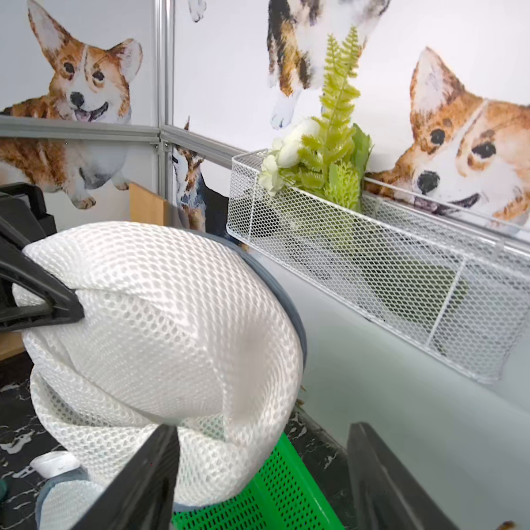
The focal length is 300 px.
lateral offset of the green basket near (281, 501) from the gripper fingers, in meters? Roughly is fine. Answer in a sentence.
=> The side-to-side move that centers the gripper on the green basket near (281, 501) is 0.02 m right.
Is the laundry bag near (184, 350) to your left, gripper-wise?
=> yes
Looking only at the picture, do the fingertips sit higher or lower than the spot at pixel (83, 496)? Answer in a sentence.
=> The fingertips are higher in the picture.
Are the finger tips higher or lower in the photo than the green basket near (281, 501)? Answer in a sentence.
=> In the photo, the finger tips appear higher than the green basket near (281, 501).
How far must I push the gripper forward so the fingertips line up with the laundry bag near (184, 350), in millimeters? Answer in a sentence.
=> The gripper's remaining advance to be level with the laundry bag near (184, 350) is 43 mm.
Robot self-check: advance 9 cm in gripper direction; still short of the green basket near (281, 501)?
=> yes
